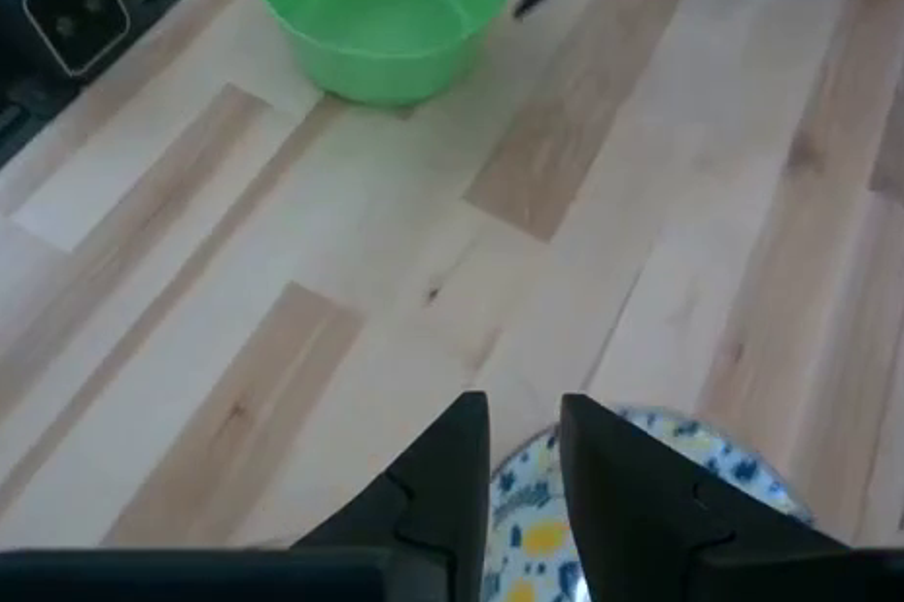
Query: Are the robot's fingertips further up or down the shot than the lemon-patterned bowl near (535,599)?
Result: Up
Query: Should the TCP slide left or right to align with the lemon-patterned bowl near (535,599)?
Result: Right
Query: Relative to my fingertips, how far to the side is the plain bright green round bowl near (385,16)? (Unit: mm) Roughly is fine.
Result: Left 53 millimeters
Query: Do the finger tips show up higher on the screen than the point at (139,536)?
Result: Yes
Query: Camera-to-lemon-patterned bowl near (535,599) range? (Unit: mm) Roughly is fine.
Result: 220 millimeters
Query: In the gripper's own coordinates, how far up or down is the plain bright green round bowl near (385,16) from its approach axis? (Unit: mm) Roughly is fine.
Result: Up 85 millimeters
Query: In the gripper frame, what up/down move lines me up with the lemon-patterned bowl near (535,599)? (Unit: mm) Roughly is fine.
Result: Down 115 millimeters
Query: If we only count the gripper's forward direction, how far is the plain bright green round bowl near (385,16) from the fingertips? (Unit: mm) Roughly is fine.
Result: 276 millimeters
